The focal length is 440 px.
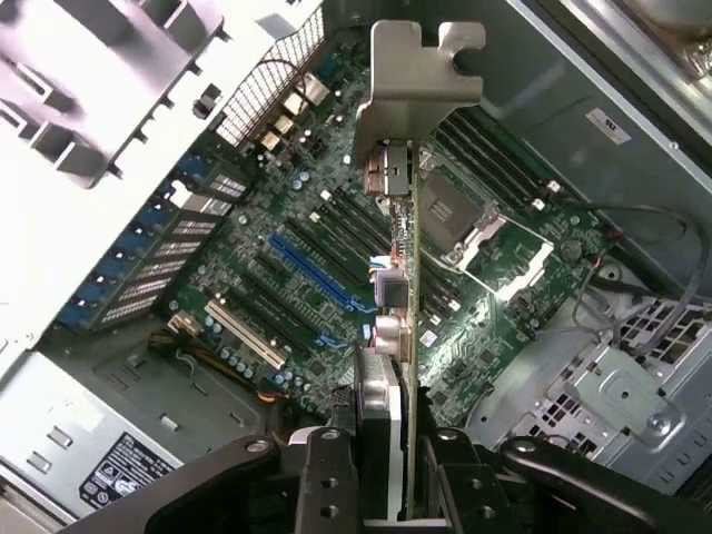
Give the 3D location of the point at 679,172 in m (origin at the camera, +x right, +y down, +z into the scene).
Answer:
(0.197, -0.060, 0.263)

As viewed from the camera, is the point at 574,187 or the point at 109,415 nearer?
the point at 109,415

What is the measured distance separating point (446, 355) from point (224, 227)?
23.3 centimetres

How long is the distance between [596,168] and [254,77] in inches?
10.36

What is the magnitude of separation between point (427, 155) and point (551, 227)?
0.430 feet

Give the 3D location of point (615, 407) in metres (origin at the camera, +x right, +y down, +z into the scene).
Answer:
(0.200, 0.104, 0.332)

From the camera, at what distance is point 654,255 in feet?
1.270

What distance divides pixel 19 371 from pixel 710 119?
0.418 metres

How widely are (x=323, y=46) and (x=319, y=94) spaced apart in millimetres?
38

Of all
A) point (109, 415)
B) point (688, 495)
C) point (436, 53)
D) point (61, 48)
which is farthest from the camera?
point (61, 48)

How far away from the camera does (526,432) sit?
42.1cm

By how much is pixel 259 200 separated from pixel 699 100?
1.033 ft

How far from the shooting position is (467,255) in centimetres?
38.7

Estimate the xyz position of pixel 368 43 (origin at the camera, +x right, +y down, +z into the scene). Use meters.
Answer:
(0.012, -0.200, 0.381)

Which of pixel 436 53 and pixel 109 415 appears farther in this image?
pixel 109 415

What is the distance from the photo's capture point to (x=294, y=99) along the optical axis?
0.356 metres

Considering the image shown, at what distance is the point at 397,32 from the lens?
9.6 centimetres

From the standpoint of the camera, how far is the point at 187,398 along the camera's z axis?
32.2cm

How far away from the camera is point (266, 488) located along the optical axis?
0.095m

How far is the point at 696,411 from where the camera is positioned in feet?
1.102

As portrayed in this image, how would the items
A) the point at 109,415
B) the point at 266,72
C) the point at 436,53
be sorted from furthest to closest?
the point at 266,72 > the point at 109,415 > the point at 436,53

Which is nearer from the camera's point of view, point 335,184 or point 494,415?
point 335,184

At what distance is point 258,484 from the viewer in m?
0.094
